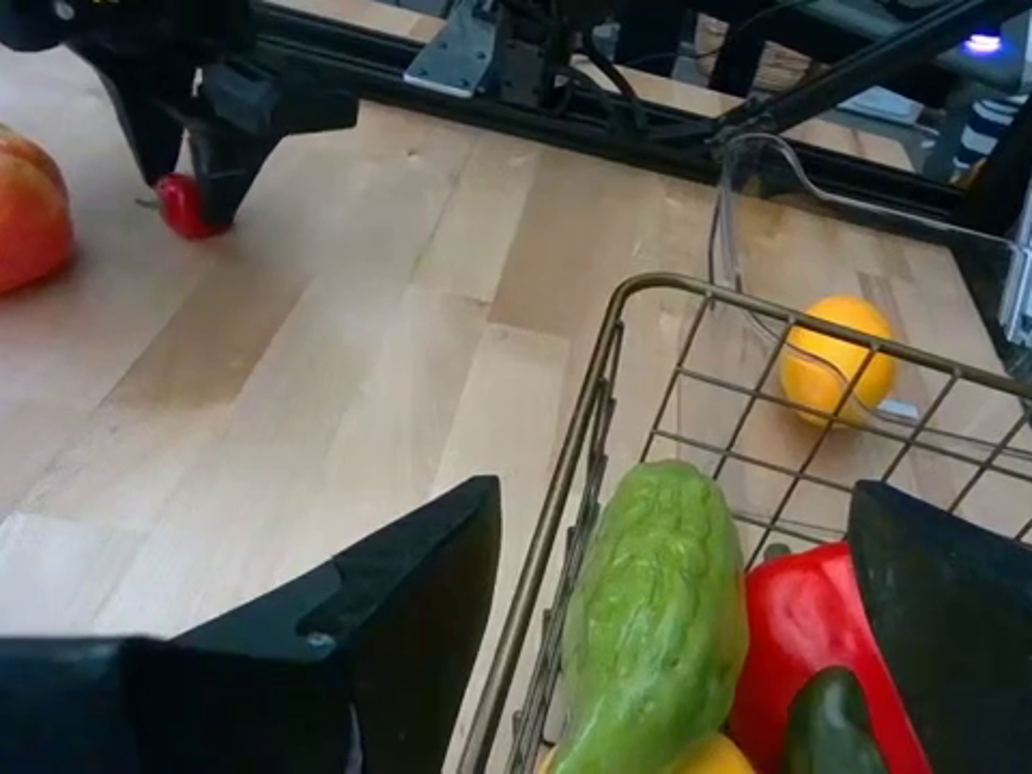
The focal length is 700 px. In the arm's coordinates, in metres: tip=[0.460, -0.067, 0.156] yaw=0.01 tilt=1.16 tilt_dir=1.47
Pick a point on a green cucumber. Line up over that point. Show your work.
Green cucumber: pixel (650, 603)
Where the gripper would land: (580, 693)
Error right in the image: about 0.016 m
Error up in the image: about 0.023 m
Image right, in the arm's axes = (cos(yaw), sin(yaw)) = (cos(0.01), sin(0.01)) = (1.000, 0.010)
Image up, in the arm's axes = (-sin(yaw), cos(yaw)) = (-0.010, 1.000)
Move = error right * image right + error up * image up = 0.016 * (1.000, 0.010) + 0.023 * (-0.010, 1.000) = (0.016, 0.023) m
New position = tip + move = (0.460, -0.067) + (0.016, 0.023) = (0.476, -0.044) m
Length of the move = sqrt(0.016^2 + 0.023^2) = 0.028 m
Already lined up (within 0.02 m)? 0.028 >= 0.02, so no
